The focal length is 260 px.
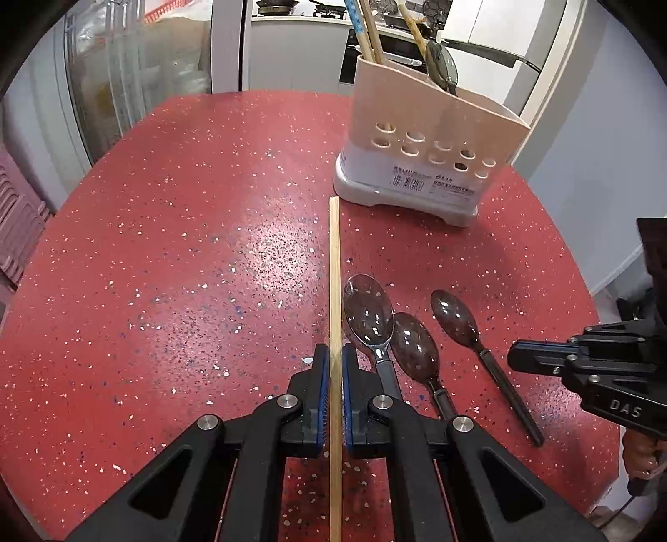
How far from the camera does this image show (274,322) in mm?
160

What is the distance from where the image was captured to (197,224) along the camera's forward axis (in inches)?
7.58

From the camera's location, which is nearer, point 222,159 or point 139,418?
point 139,418

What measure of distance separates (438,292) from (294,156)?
0.211 m

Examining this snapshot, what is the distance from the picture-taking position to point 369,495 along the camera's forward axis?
0.110 metres

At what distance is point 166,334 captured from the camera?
141 millimetres

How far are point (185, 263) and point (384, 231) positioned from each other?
0.543 ft

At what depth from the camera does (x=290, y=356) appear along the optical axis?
149 millimetres

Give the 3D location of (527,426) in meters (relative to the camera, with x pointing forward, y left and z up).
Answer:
(0.136, -0.150, -0.110)

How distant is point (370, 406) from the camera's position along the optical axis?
0.251 ft

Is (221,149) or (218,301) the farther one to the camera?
(221,149)

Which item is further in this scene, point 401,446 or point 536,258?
point 536,258

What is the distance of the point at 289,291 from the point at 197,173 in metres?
0.181

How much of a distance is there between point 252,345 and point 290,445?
92mm

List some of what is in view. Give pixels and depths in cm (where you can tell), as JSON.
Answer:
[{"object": "beige utensil holder", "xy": [433, 138]}, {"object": "single wooden chopstick", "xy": [334, 267], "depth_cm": 14.6}, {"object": "red speckled round table", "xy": [187, 249], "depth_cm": 17.7}]

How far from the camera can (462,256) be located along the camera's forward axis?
0.721 ft

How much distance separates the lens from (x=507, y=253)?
23.7cm

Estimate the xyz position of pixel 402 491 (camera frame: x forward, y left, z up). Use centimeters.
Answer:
(4.4, -1.5, -4.8)
